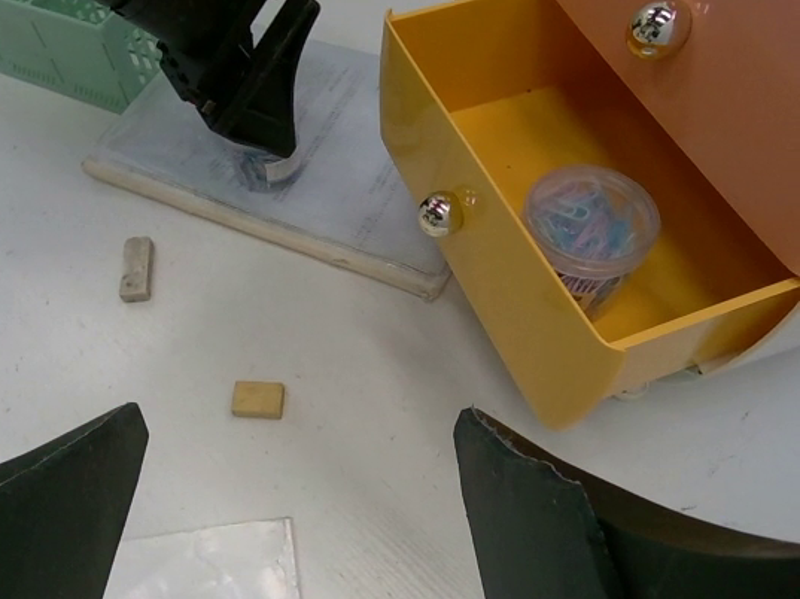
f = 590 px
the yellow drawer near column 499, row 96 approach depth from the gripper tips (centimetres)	28
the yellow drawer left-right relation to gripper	right
